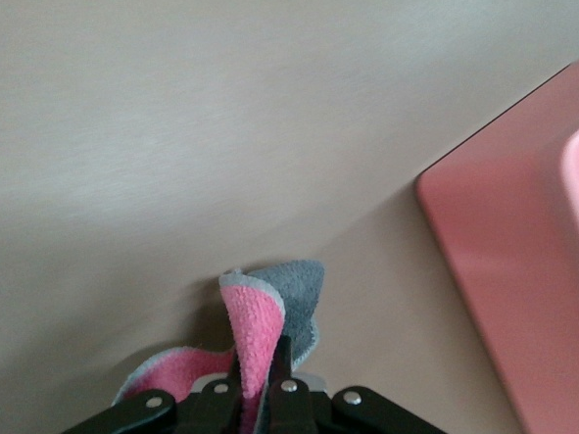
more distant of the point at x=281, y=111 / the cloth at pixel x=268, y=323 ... the point at x=281, y=111
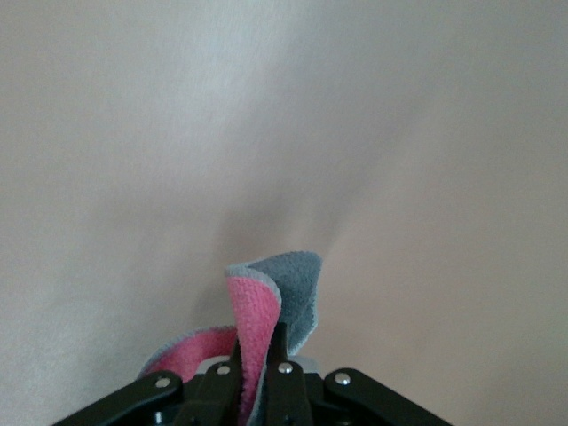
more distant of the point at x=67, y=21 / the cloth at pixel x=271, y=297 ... the point at x=67, y=21
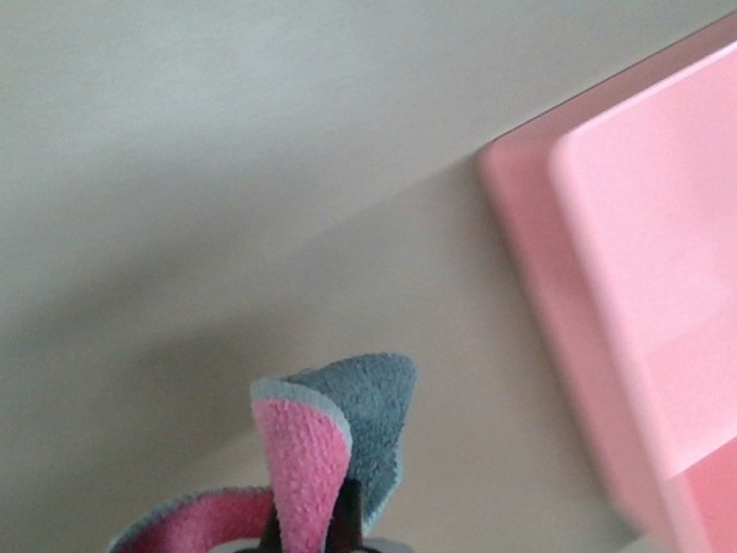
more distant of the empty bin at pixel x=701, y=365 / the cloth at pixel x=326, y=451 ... the empty bin
